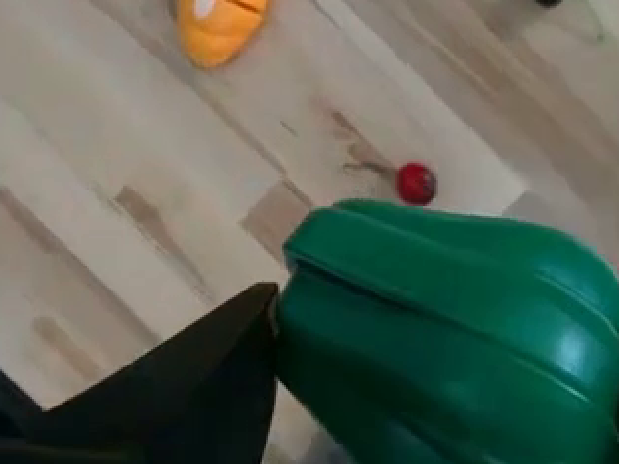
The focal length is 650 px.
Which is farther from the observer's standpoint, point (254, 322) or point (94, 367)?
point (94, 367)

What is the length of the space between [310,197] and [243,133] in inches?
2.07

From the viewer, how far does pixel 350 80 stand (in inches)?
13.83

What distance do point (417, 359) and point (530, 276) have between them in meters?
0.02

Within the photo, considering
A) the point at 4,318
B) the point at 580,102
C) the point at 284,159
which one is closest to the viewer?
the point at 580,102

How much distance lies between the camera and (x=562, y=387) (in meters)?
0.08

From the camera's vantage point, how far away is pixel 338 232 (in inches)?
3.89

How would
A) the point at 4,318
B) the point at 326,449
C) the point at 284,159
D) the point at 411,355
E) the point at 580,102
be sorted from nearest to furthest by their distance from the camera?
the point at 411,355
the point at 580,102
the point at 284,159
the point at 326,449
the point at 4,318

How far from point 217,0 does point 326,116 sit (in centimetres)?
8.3

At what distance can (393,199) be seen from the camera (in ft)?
1.18

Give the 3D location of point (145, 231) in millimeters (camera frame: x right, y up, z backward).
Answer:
(-95, 1, -396)

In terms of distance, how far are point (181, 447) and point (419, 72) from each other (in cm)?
30.3

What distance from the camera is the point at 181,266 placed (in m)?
0.40

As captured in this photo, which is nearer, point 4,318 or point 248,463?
point 248,463

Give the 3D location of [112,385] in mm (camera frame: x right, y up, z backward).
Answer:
(-21, -17, -74)

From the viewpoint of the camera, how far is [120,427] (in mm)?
65

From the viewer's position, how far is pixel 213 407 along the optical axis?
7.7cm

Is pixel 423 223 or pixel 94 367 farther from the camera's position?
pixel 94 367

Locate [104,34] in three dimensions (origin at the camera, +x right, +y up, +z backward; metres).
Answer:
(-0.115, 0.113, -0.376)

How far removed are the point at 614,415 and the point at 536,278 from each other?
0.069 feet

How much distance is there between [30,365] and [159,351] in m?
0.39

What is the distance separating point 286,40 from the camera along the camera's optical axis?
354 millimetres

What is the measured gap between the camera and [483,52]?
0.33 meters
